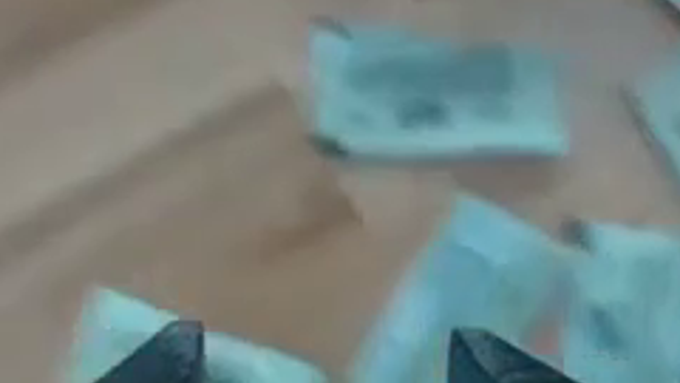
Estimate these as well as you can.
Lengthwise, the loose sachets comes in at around 6.6 cm.
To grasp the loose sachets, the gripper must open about 3.1 cm.
